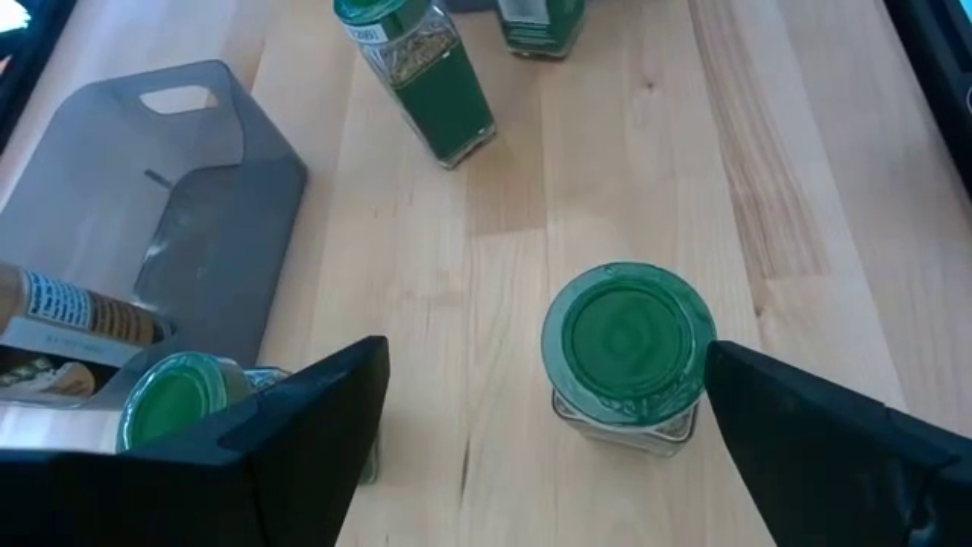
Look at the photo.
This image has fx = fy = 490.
How far in front of the tool tip does the green-lidded jar located at [403, 31] sit along the tool axis, ignoring sideways offset (cm)? Round it.

about 14 cm

Ignoring left-right and up-down, how far ahead of the fingers along the gripper's axis is the grey bin located at [149, 211] (cm)? Round it.

about 25 cm

What is the up/down distance the TCP must travel in the tool frame to align with the green-lidded jar located at [403, 31] (cm)? Round it.

up 8 cm

